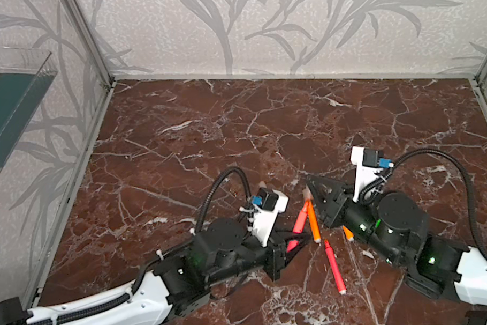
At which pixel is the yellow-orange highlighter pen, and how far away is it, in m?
(316, 232), 0.907 m
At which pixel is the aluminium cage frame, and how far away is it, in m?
(104, 70), 1.226 m
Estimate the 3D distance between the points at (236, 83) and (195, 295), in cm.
72.9
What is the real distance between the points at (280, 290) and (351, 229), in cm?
28.8
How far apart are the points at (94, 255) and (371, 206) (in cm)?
63.8
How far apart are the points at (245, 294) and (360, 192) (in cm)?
38.3
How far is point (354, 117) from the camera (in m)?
1.147
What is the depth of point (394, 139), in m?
1.094
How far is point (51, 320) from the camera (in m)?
0.460
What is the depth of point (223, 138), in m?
1.097
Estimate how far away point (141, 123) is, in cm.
112.8
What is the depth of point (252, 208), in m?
0.673
